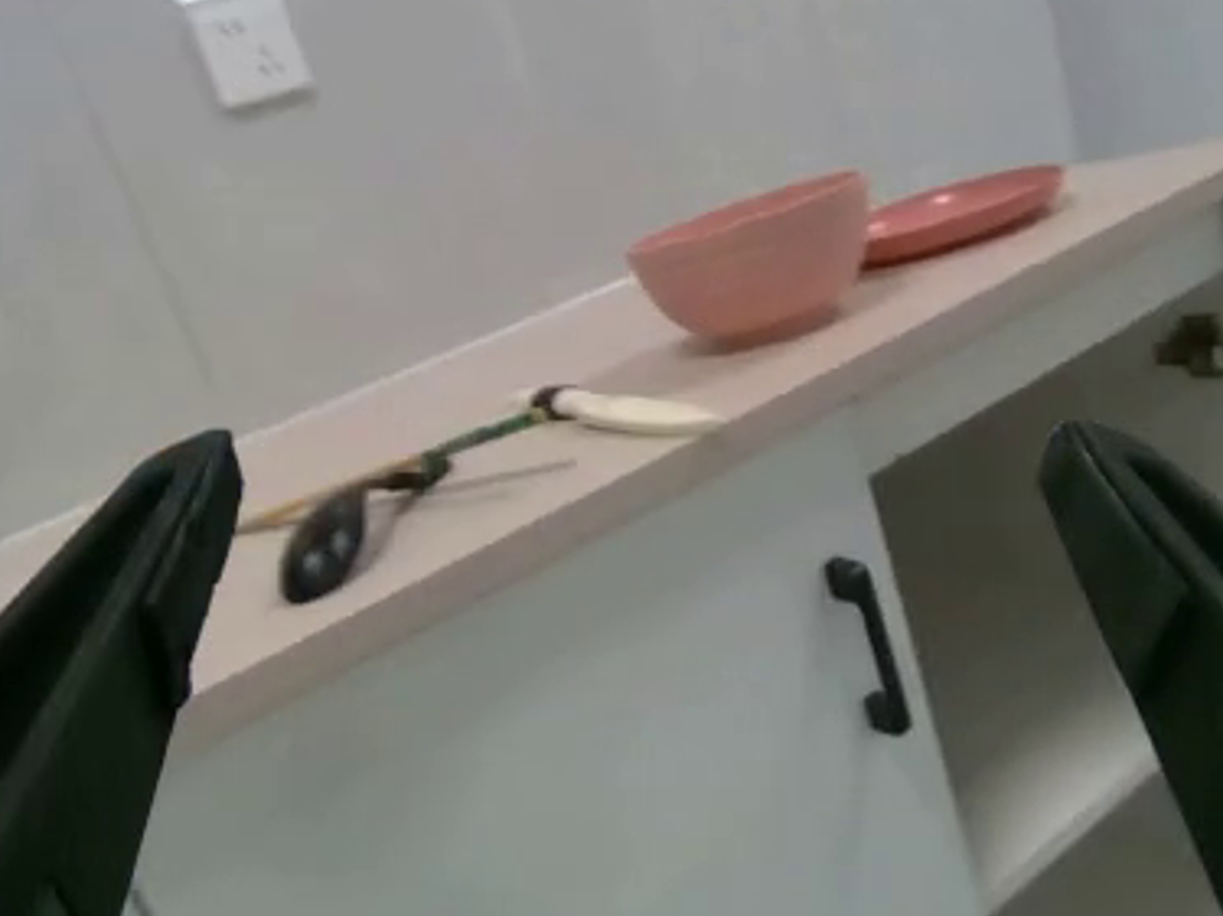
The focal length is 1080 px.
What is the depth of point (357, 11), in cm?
103.1
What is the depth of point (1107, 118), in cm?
142.5
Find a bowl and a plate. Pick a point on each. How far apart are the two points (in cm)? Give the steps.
Bowl: at (748, 272), depth ≈ 60.5 cm
Plate: at (1022, 187), depth ≈ 77.0 cm
Offset in the image plane ≈ 24.7 cm
Depth offset = 77.0 - 60.5 = 16.5 cm
Straight-line distance = sqrt(offset in the image plane^2 + depth offset^2) = sqrt(24.7^2 + 16.5^2) = 29.7 cm
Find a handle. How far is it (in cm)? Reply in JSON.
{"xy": [849, 581], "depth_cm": 56.4}
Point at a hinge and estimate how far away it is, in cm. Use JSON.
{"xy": [1211, 350], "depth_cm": 77.1}
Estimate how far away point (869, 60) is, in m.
1.330
